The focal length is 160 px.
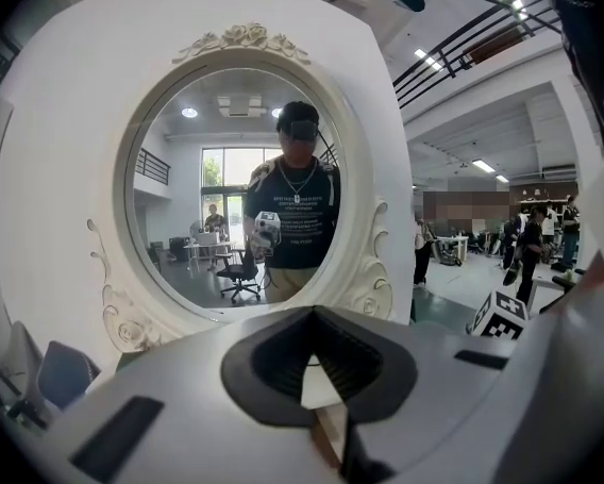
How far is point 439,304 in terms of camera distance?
175.9 centimetres

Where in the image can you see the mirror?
(234, 171)

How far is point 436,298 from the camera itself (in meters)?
1.947

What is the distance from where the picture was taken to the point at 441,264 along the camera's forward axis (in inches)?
143.18

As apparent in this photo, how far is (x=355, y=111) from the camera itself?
0.301 metres

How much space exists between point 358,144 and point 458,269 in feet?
15.893

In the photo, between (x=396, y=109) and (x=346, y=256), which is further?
(x=396, y=109)

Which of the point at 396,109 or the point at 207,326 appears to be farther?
the point at 396,109

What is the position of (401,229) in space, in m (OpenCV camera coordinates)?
(0.266, -0.032, 0.385)

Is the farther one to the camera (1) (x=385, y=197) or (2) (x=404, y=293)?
(2) (x=404, y=293)

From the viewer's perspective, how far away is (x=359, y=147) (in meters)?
0.289

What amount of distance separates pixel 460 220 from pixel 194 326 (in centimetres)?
642.0

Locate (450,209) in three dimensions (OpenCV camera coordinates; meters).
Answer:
(4.888, -1.023, 4.020)

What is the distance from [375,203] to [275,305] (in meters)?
0.297

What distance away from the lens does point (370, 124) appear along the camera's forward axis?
12.63 inches

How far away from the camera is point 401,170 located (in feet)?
1.217

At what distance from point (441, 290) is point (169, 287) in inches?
131.61

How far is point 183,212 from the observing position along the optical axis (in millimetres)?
313
